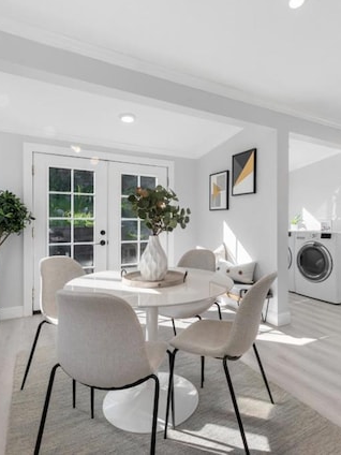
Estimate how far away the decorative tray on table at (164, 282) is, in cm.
180.6
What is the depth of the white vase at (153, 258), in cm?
181.6
